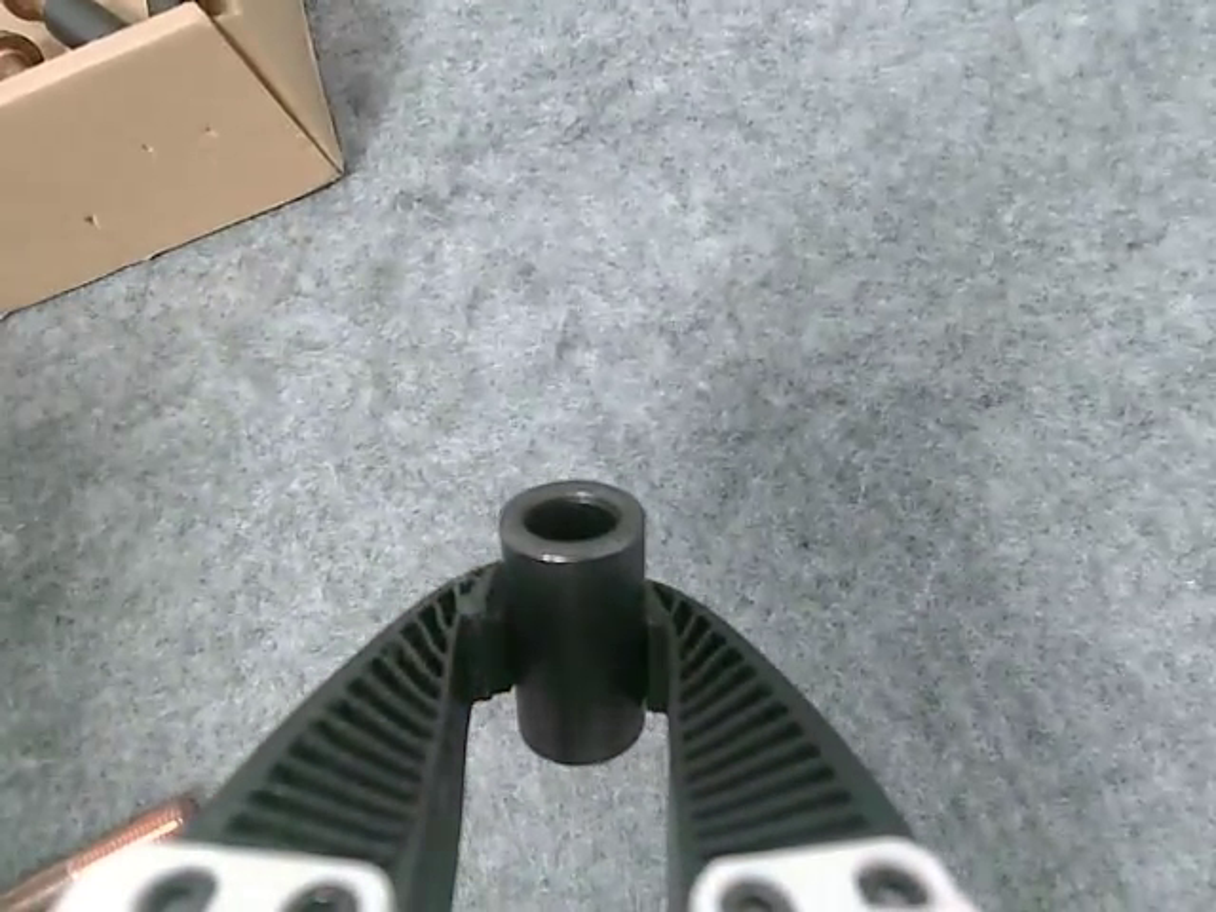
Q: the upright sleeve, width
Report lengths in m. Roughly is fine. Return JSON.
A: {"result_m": 0.02}
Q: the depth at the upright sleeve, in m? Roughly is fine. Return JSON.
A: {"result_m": 0.12}
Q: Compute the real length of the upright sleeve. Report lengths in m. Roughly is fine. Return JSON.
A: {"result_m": 0.04}
